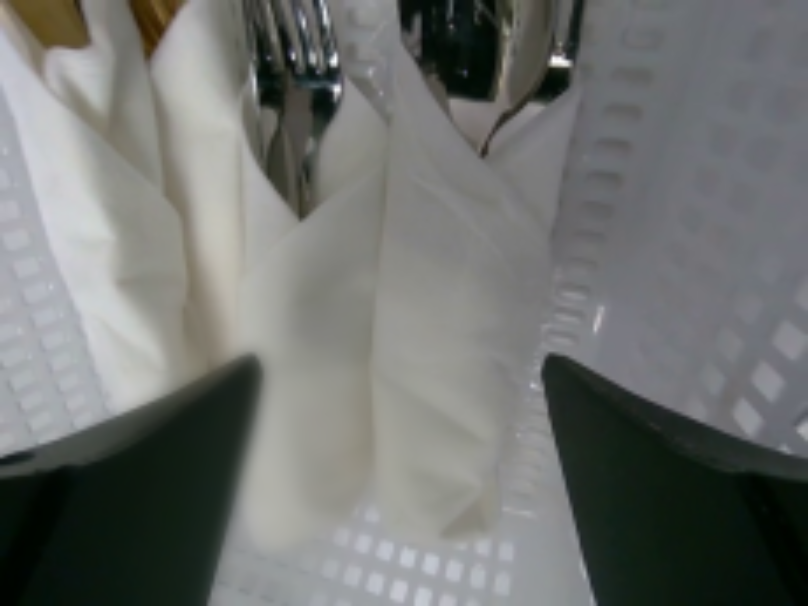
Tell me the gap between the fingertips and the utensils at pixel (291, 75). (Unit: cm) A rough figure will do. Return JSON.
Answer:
{"result_cm": 9}
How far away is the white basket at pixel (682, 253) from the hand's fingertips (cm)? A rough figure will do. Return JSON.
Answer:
{"result_cm": 9}
